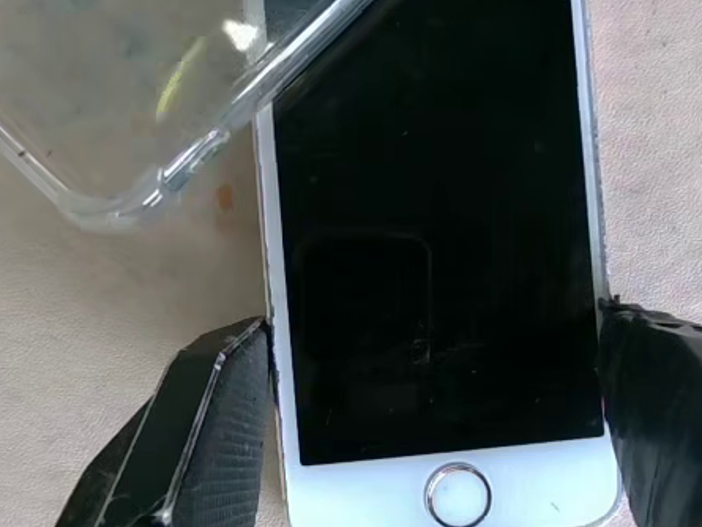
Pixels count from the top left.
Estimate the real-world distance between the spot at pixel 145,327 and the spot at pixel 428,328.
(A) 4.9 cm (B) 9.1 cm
A

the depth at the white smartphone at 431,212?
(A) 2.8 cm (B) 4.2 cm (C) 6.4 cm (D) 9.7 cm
D

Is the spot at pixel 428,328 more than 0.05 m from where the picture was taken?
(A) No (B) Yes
B

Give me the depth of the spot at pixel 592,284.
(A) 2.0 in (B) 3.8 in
B

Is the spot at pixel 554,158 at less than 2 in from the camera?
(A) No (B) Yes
A

